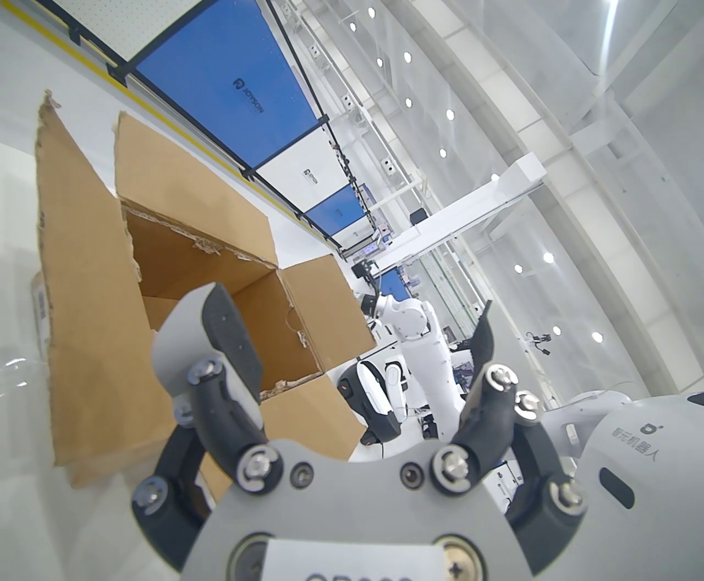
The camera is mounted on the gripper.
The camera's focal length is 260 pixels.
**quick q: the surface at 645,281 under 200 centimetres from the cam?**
no

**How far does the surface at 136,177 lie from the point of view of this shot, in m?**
~0.274 metres

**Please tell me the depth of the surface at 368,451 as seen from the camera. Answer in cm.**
~226.0 centimetres

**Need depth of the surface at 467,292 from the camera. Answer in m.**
~7.107 metres

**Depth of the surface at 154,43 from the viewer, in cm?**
~154.8 centimetres

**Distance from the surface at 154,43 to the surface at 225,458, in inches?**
~101.3 inches

